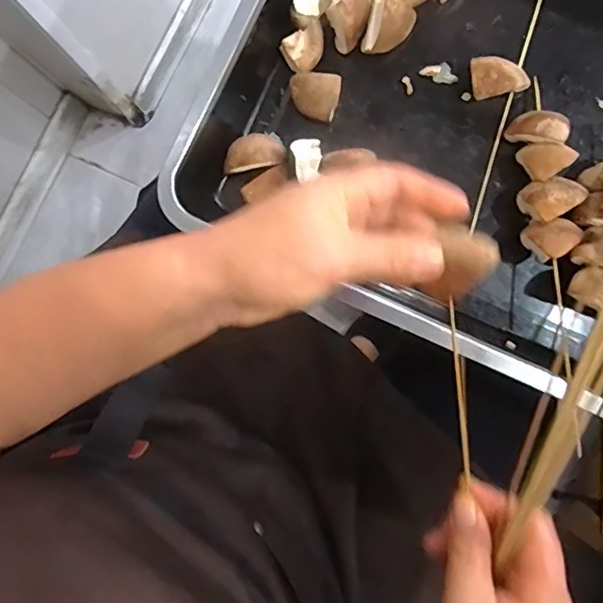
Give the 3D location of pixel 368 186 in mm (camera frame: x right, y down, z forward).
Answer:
(39, -66, 313)

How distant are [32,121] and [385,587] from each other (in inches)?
38.07

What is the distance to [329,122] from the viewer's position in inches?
18.57

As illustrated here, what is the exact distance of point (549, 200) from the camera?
41.2 cm

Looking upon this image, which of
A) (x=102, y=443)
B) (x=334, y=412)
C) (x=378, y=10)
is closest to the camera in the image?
(x=102, y=443)

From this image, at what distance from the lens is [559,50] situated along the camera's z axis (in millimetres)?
455

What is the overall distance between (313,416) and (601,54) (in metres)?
0.43

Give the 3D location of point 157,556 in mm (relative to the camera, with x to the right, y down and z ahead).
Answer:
(-71, 124, 299)

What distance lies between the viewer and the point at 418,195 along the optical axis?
12.80 inches

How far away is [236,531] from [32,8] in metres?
0.71

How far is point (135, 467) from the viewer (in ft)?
1.29

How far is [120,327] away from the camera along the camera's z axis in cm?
30.5

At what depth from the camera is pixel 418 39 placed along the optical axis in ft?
1.54

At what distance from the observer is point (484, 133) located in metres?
0.46

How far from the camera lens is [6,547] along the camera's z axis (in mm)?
246

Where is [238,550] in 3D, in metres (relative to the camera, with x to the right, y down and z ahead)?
(-0.041, 0.161, 0.395)

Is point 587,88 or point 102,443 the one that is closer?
point 102,443

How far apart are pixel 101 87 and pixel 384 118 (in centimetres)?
67.6

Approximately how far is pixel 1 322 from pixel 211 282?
12.0cm

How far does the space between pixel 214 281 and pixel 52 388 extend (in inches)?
4.55

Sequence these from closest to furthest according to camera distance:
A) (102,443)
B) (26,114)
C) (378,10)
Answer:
(102,443) < (378,10) < (26,114)

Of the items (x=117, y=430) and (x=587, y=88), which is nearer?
(x=117, y=430)

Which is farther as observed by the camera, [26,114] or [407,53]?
[26,114]
